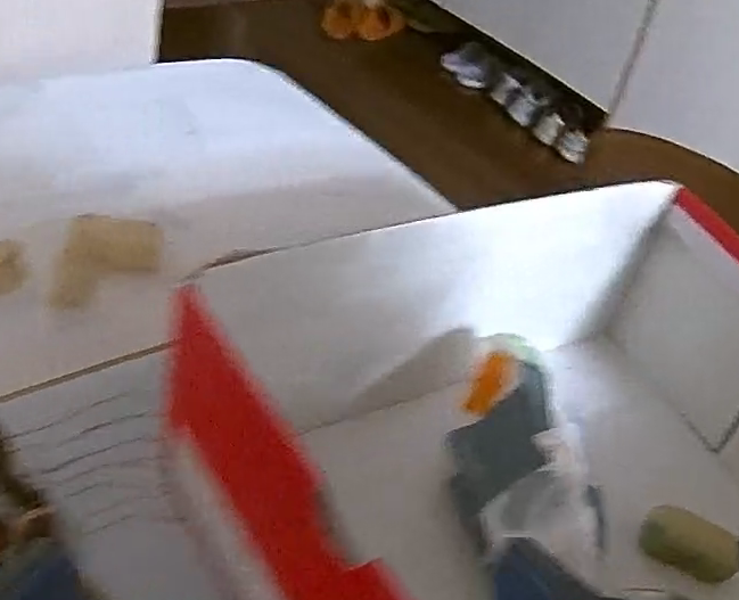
**In this picture, how far from the camera is the point at (656, 333)? Tell me briefly.**
It's 0.5 m away.

**Can you tell me whether the point at (738, 251) or the point at (265, 26) is closer to the camera? Tell me briefly.**
Going with the point at (738, 251).

**Distance from the point at (738, 251) to the point at (353, 104)? Tell me briefly.**
They're about 2.0 m apart.

**depth of the point at (212, 345)
Tell me briefly.**
Roughly 0.3 m.

**What's the camera's distance to the point at (541, 177)? Tell me briefly.**
The point at (541, 177) sits about 2.2 m away.

**If I'm looking through this camera, how far away is the point at (259, 34)? Tell me briefly.**
About 2.5 m from the camera.

**depth from camera for the point at (353, 104)
Tell me briefly.**
2.3 m from the camera.

